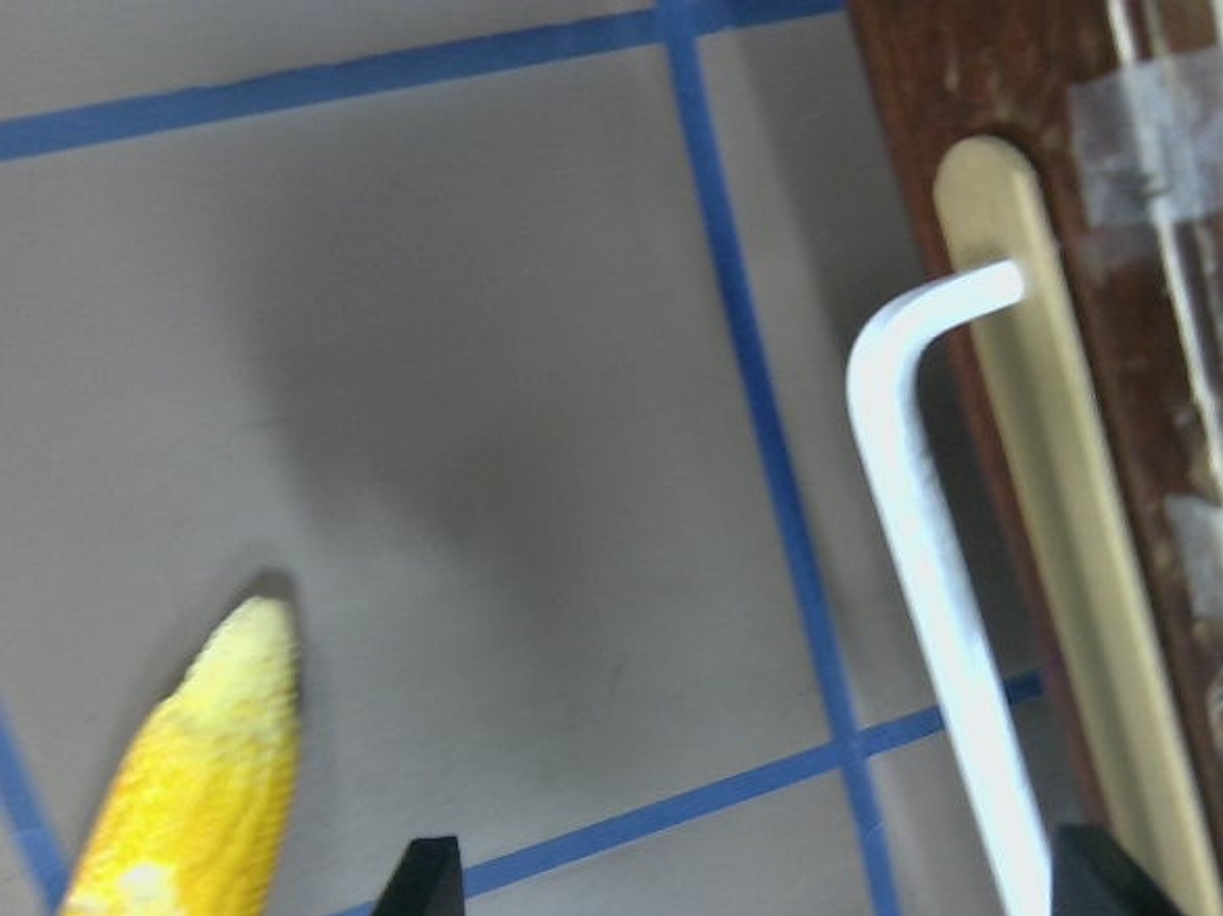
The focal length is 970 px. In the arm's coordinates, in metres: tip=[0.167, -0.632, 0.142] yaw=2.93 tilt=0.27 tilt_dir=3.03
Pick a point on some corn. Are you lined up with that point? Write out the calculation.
Corn: at (164, 904)
Where the gripper would land: (589, 650)
Error right in the picture ≈ -0.119 m
Error up in the picture ≈ -0.050 m
Picture right, in the arm's axes = (cos(yaw), sin(yaw)) = (cos(2.93), sin(2.93)) = (-0.978, 0.210)
Picture up, in the arm's axes = (-sin(yaw), cos(yaw)) = (-0.210, -0.978)
Move = error right · picture right + error up · picture up = -0.119 · (-0.978, 0.210) + (-0.050) · (-0.210, -0.978) = (0.127, 0.024) m
Goal = tip + move = (0.167, -0.632) + (0.127, 0.024) = (0.294, -0.608) m
Length of the move = √(0.127² + 0.024²) = 0.129 m
Lined up (within 0.02 m)? 0.129 ≥ 0.02, so no
